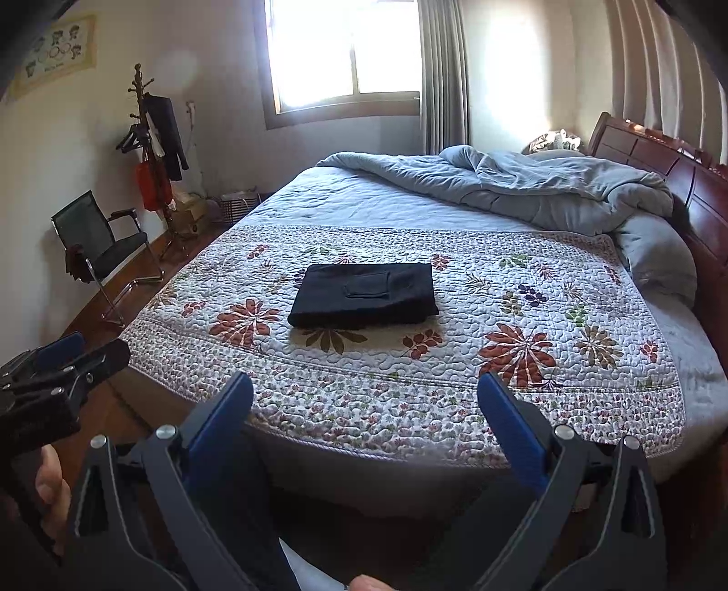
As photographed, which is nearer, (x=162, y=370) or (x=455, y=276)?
(x=162, y=370)

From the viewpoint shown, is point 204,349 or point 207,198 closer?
point 204,349

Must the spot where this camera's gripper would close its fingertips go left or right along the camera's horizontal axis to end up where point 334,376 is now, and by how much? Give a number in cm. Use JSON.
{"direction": "left", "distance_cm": 6.0}

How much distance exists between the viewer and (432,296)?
1.899ft

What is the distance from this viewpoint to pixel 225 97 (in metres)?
1.898

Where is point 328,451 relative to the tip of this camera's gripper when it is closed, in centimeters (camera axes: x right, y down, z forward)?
(-6.1, 21.1, 26.9)

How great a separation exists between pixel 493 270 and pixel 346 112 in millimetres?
1984

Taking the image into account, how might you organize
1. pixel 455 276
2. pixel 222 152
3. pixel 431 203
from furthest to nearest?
pixel 222 152 > pixel 431 203 > pixel 455 276

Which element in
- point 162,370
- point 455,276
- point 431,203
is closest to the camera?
point 162,370

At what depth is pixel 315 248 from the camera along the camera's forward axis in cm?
90.5

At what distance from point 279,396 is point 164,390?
0.961 feet

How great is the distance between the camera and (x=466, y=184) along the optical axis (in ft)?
3.658

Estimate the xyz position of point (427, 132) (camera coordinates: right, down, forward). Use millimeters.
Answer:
(465, -1255, 1813)

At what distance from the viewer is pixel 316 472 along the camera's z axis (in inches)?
17.28

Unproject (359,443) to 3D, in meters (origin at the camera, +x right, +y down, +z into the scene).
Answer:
(-0.011, 0.233, 0.405)

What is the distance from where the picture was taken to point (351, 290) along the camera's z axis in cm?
64.1

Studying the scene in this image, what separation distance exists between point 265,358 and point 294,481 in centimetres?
27.9

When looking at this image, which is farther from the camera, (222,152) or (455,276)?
(222,152)

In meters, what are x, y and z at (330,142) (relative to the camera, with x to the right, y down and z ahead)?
(-0.313, -1.349, 2.148)

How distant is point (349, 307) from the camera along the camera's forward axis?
59.4cm

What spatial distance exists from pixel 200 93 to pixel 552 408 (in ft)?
10.858

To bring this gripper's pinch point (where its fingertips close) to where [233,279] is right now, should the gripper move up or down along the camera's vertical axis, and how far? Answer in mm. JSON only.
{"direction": "up", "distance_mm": 92}

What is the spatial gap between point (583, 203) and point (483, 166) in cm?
52.6

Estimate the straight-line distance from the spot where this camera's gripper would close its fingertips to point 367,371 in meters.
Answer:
0.398

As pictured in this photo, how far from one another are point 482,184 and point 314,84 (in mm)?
1876

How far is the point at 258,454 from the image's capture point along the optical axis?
0.460m

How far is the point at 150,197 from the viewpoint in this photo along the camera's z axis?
1720mm
